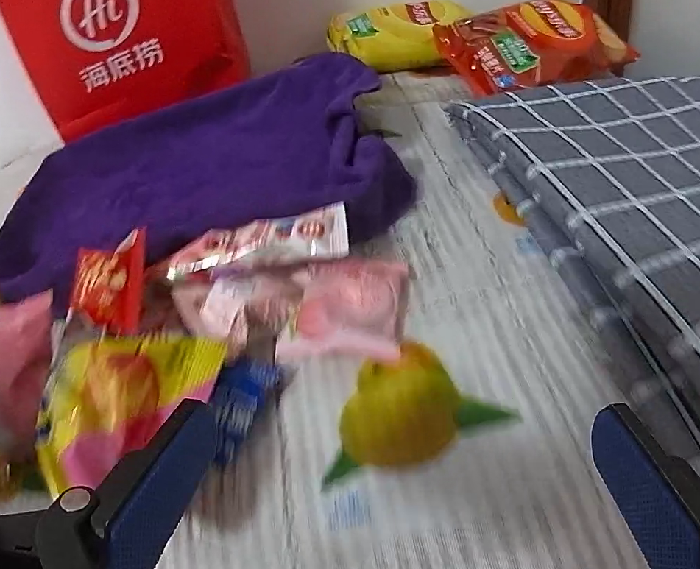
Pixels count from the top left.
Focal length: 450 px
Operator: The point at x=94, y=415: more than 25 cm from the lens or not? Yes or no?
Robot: No.
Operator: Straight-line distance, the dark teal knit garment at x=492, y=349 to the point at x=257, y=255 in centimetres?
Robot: No dark teal knit garment visible.
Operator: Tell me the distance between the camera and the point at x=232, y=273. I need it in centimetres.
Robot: 23.0
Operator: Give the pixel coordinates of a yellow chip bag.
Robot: x=395, y=33
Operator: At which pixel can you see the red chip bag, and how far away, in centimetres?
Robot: x=542, y=51, 33.8 cm
